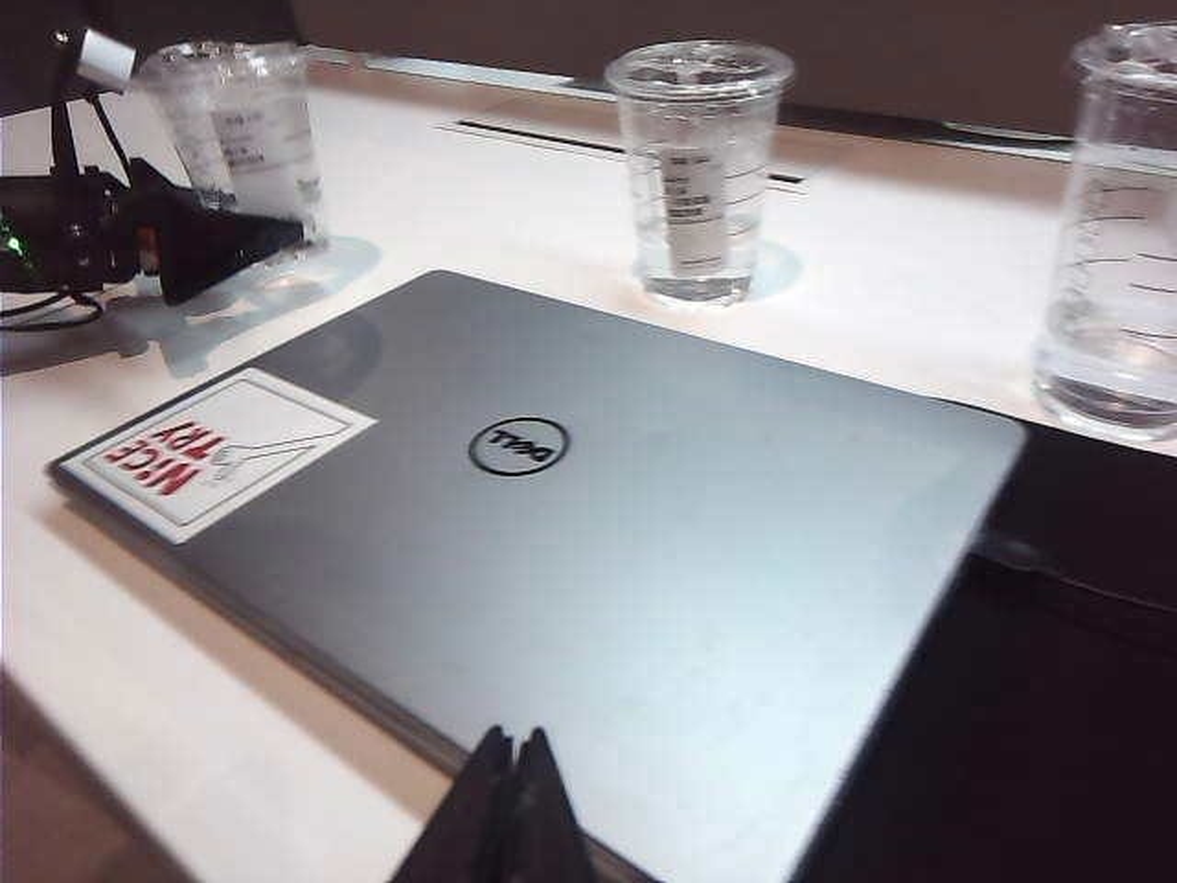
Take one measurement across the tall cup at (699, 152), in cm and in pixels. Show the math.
Physical span ≈ 13.5 cm
Edge pixels: (699, 41), (699, 302)
Span in the image = 302 - 41 = 261 px
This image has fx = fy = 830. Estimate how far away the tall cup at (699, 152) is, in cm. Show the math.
Depth = focal length × physical span / span in the image = 830 × 13.5 / 261 = 42.9 cm
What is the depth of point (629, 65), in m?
0.43
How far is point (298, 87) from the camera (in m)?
0.45
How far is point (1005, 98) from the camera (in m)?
0.63
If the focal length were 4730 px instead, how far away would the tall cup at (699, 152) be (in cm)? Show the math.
Depth = focal length × physical span / span in the image = 4730 × 13.5 / 261 = 244.7 cm
